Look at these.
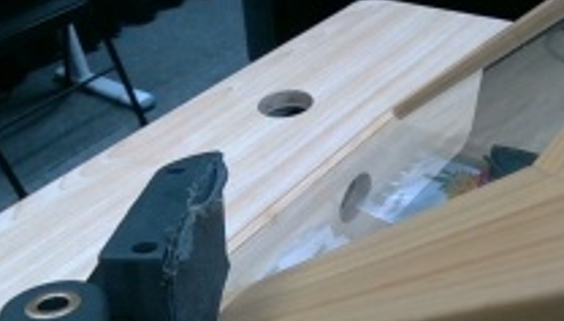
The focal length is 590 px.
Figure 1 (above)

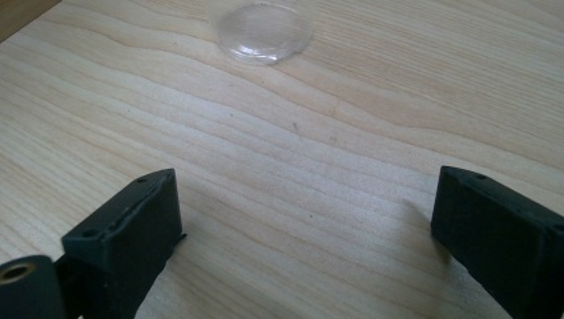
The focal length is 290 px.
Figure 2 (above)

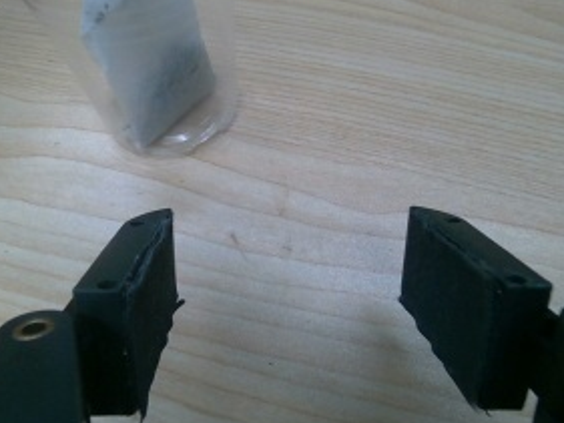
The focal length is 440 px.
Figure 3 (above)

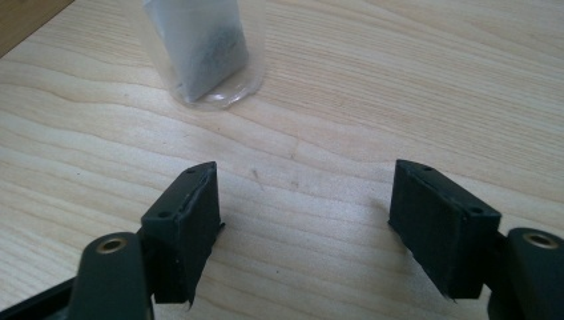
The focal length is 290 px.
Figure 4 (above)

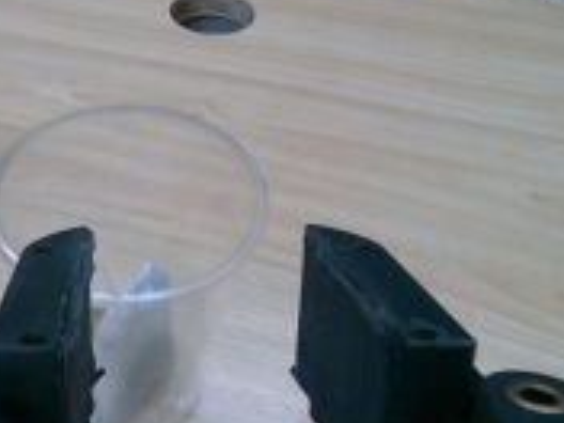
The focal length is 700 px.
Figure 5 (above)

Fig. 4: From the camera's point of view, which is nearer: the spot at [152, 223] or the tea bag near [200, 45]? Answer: the spot at [152, 223]
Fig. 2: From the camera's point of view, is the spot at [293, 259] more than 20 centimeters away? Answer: no
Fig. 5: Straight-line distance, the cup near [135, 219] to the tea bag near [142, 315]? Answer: 5.8 centimeters
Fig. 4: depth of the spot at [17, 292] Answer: 9.5 centimeters
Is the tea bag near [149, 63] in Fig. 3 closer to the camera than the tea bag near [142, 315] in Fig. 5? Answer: yes
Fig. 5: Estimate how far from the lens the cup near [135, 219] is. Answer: 20.9 centimeters
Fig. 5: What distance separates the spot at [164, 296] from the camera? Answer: 15.2 centimeters
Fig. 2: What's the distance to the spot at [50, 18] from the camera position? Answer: 15.1 centimeters
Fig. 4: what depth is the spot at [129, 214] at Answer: 10.8 centimeters
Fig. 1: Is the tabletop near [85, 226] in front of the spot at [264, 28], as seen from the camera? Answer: yes
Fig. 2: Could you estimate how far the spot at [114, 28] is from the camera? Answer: 14.8 centimeters
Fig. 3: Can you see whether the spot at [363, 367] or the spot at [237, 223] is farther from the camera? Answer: the spot at [237, 223]
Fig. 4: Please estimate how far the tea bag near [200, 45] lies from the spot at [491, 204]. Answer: 12.9 centimeters
